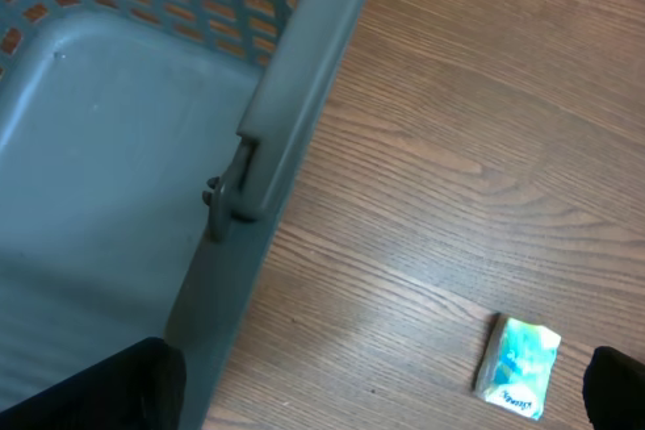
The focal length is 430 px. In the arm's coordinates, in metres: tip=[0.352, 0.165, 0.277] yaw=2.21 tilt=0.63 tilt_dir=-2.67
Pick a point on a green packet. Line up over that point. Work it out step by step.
Green packet: at (519, 357)
Where the gripper would land: (337, 304)
Gap right in the picture ≈ 0.151 m
Gap up in the picture ≈ -0.040 m
Picture right, in the arm's axes = (cos(yaw), sin(yaw)) = (cos(2.21), sin(2.21)) = (-0.597, 0.803)
Picture up, in the arm's axes = (-sin(yaw), cos(yaw)) = (-0.803, -0.597)
Move = gap right × picture right + gap up × picture up = 0.151 × (-0.597, 0.803) + (-0.040) × (-0.803, -0.597) = (-0.058, 0.145) m
Goal = tip + move = (0.352, 0.165) + (-0.058, 0.145) = (0.294, 0.310) m
Distance to move = √((-0.058)² + 0.145²) = 0.156 m
Lined up before moving (within 0.02 m)? 0.156 ≥ 0.02, so no
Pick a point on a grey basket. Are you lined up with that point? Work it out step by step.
Grey basket: at (146, 80)
Where the gripper would land: (337, 304)
Gap right in the picture ≈ -0.176 m
Gap up in the picture ≈ 0.194 m
Picture right, in the arm's axes = (cos(yaw), sin(yaw)) = (cos(2.21), sin(2.21)) = (-0.597, 0.803)
Picture up, in the arm's axes = (-sin(yaw), cos(yaw)) = (-0.803, -0.597)
Move = gap right × picture right + gap up × picture up = -0.176 × (-0.597, 0.803) + 0.194 × (-0.803, -0.597) = (-0.051, -0.257) m
Goal = tip + move = (0.352, 0.165) + (-0.051, -0.257) = (0.301, -0.092) m
Distance to move = √((-0.051)² + (-0.257)²) = 0.262 m
Lined up (within 0.02 m)? 0.262 ≥ 0.02, so no
